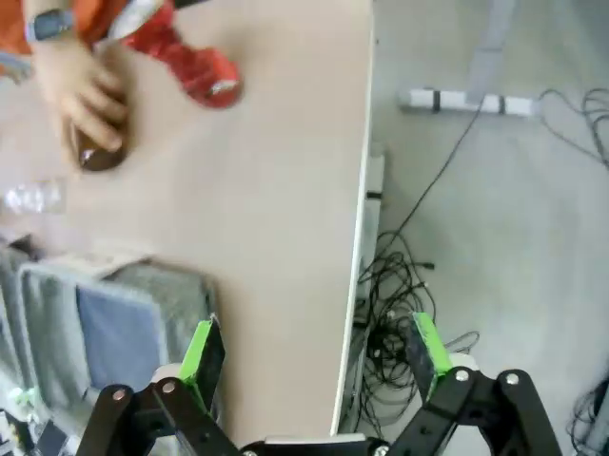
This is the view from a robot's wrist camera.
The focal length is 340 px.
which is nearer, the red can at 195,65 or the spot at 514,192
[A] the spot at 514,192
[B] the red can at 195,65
[B] the red can at 195,65
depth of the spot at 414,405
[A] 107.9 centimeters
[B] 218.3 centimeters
[A] 107.9 centimeters
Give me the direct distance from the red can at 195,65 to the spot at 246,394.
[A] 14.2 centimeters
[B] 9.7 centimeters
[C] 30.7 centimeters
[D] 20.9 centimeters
[C] 30.7 centimeters
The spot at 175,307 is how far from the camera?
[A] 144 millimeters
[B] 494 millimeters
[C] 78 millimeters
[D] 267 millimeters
[D] 267 millimeters
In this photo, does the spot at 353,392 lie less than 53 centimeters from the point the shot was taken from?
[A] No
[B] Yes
[A] No
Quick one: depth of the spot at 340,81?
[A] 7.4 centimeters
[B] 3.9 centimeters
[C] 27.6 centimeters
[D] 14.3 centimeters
[C] 27.6 centimeters
